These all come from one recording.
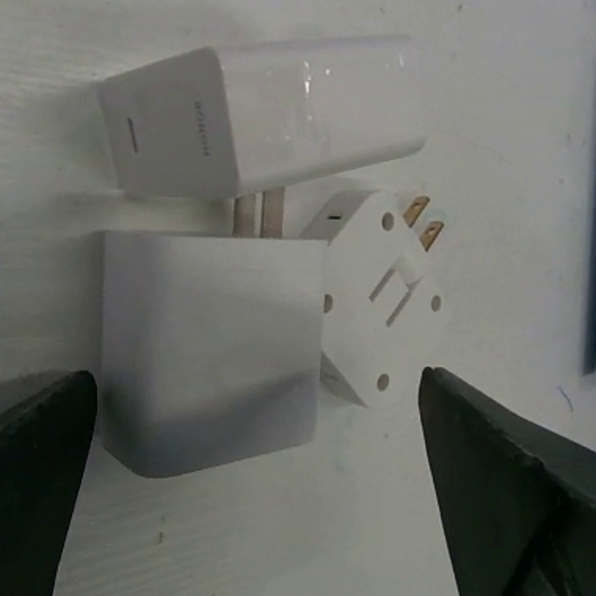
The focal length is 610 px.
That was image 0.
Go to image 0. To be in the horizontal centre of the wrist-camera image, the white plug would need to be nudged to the right.
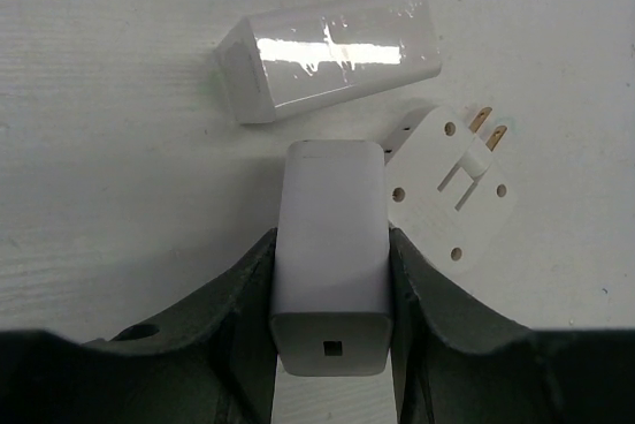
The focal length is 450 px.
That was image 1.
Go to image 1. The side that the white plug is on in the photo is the right.
